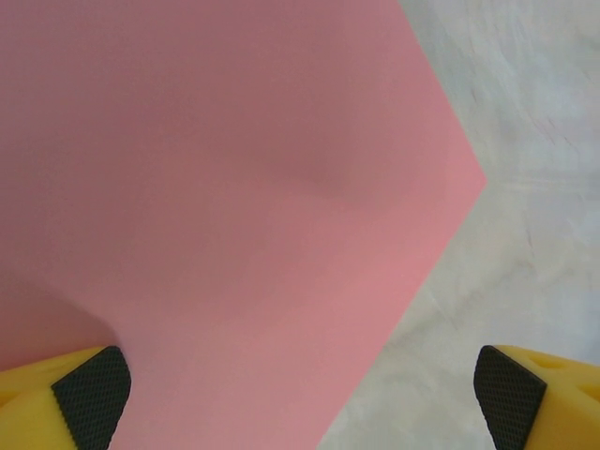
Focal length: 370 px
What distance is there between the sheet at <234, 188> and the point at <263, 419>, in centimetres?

7.6

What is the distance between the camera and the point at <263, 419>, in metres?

0.120

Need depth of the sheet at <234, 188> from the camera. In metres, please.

0.101

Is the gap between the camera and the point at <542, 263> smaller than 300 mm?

Yes.

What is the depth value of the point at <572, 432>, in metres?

0.062

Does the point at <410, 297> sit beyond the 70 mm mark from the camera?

Yes.

